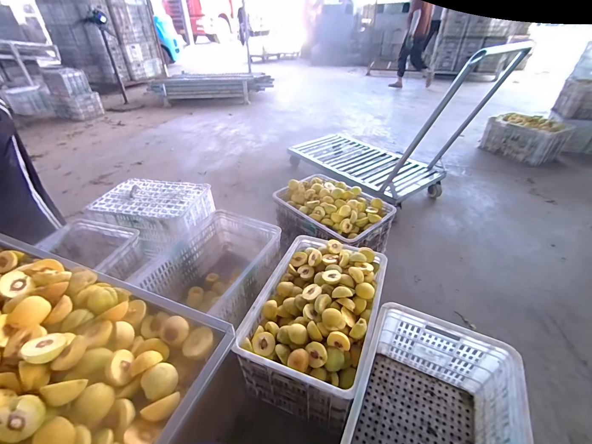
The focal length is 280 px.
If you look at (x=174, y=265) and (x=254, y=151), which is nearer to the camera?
(x=174, y=265)

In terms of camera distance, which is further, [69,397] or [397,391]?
[397,391]

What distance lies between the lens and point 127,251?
1.097 m

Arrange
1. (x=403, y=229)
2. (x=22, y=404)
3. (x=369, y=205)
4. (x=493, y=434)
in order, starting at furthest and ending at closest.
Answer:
1. (x=403, y=229)
2. (x=369, y=205)
3. (x=493, y=434)
4. (x=22, y=404)

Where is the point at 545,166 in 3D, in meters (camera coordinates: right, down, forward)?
(1.796, -0.396, 1.989)

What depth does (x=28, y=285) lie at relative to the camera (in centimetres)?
60.7

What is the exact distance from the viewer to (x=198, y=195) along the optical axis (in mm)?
1378

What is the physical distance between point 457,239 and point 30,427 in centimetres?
161.5

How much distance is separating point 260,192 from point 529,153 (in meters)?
1.933

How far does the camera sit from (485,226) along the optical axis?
1.485 metres

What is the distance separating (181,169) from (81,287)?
168.7 centimetres

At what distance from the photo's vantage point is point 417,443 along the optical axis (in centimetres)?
77.2

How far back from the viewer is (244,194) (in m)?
1.842

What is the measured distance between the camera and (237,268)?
1310mm

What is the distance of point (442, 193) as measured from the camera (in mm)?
1746

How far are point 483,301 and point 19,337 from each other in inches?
58.58

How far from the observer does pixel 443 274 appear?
4.198 ft

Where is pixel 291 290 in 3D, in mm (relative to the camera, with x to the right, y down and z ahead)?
(-14, 231, 939)

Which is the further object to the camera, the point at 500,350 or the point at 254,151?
the point at 254,151

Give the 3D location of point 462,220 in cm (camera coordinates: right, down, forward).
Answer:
(92.5, -0.8, 153.7)

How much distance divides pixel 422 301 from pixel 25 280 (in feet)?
4.134

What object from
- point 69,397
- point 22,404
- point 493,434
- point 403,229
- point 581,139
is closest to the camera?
point 22,404

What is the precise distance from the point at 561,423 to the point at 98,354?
1.216 metres
